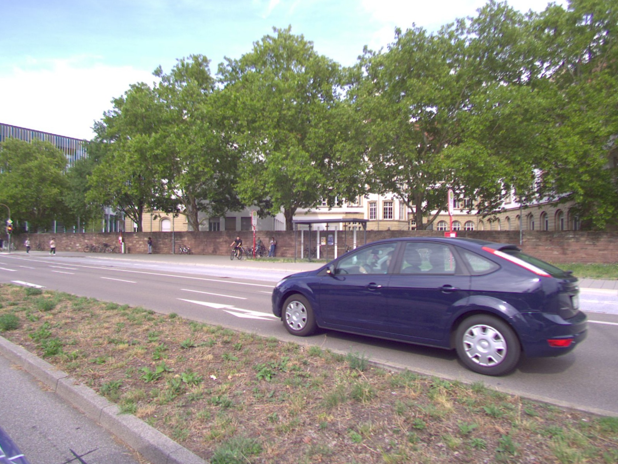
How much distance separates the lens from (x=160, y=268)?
24.5 metres

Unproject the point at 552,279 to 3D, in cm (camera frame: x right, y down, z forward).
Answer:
(235, 45, 387)

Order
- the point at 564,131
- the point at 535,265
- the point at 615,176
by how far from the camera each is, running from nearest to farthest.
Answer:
the point at 535,265 → the point at 564,131 → the point at 615,176

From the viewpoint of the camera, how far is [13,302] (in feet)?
27.0

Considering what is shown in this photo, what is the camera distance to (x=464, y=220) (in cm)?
6526

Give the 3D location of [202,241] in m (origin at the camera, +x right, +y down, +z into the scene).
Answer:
(-10.08, 0.87, 36.09)

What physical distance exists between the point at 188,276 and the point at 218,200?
18.2 meters

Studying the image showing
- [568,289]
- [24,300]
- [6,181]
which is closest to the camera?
[568,289]

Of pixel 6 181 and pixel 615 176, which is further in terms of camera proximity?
pixel 6 181

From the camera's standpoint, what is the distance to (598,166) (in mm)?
22917

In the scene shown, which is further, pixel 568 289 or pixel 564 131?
pixel 564 131

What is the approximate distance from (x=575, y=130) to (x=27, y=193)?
59340 mm

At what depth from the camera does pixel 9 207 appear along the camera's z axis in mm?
47623

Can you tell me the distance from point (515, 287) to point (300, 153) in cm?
2672

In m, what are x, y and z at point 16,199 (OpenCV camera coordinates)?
(-37.43, -4.06, 47.99)

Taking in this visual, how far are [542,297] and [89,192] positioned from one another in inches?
1417

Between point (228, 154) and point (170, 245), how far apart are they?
495 inches

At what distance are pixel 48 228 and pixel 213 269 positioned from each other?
45035 millimetres

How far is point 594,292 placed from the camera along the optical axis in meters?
3.65

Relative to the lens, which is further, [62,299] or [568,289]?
[62,299]

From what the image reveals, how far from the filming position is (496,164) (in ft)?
76.3

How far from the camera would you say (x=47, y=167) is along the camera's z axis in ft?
166

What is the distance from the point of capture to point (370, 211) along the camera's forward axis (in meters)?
59.8
